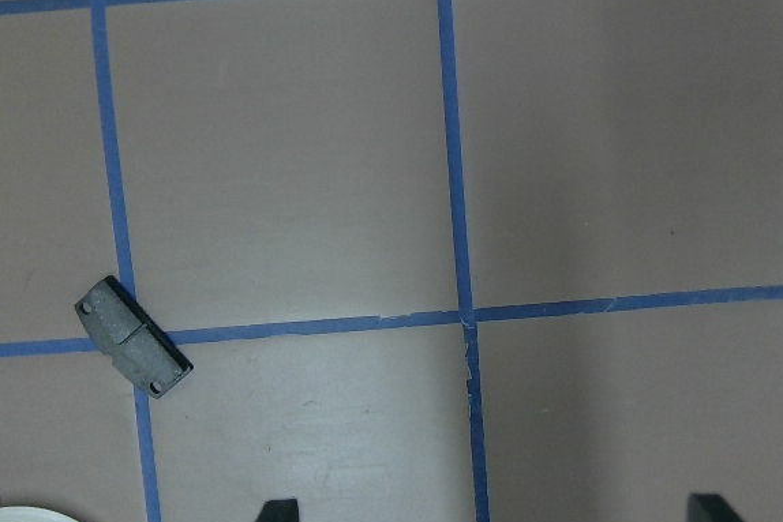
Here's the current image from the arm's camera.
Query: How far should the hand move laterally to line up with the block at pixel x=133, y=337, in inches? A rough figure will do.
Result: The off-center distance of the block at pixel x=133, y=337 from the gripper centerline is 9in left.
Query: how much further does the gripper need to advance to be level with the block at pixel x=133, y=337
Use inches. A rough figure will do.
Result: Moving straight along its axis, the tool tip reaches the level of the block at pixel x=133, y=337 after 11in.
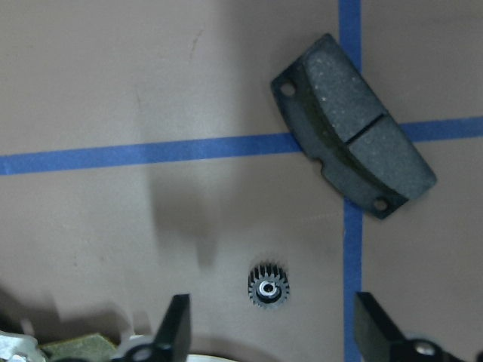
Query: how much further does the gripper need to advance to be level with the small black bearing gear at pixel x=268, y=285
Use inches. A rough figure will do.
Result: Moving straight along its axis, the tool tip reaches the level of the small black bearing gear at pixel x=268, y=285 after 1in.
